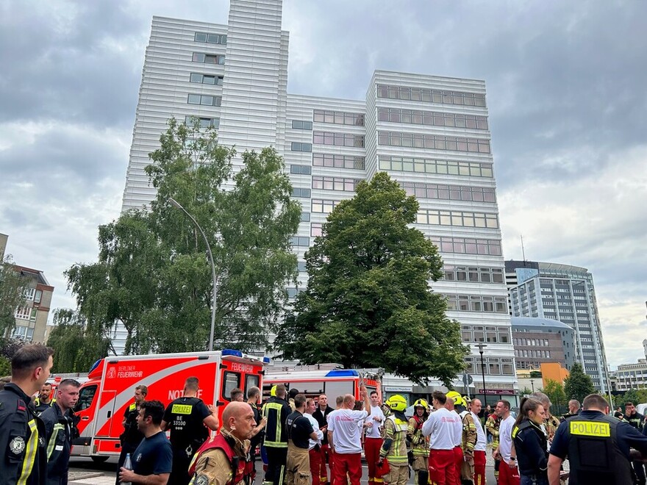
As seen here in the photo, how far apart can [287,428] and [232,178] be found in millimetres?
22538

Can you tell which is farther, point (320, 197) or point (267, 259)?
point (320, 197)

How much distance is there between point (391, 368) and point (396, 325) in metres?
2.24

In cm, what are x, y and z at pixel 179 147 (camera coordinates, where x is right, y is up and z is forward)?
(-858, 568, 2841)

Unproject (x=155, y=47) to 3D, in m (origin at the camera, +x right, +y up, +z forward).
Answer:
(-16.96, 19.70, 48.06)

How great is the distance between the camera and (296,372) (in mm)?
18672

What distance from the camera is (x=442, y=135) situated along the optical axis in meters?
48.8

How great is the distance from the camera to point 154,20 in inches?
1927

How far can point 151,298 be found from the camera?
80.5ft

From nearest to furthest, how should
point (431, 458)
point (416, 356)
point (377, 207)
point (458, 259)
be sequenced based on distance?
point (431, 458)
point (416, 356)
point (377, 207)
point (458, 259)

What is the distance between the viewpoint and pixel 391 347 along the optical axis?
77.6 feet

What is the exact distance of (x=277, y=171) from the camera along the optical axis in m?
31.0

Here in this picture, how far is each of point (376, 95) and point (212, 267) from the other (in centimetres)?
3211

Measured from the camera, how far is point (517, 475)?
27.2 feet

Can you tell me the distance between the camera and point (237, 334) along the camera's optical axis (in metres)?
27.3

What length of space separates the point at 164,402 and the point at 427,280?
17033 mm

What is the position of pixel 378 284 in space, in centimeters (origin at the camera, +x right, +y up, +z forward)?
(283, -218, 2458)

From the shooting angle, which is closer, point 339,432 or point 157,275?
point 339,432

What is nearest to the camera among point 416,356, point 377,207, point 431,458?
point 431,458

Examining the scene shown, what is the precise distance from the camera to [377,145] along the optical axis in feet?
154

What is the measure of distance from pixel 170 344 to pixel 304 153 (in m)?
31.8

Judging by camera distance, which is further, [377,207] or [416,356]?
[377,207]

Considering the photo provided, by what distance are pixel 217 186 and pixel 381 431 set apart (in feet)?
68.2
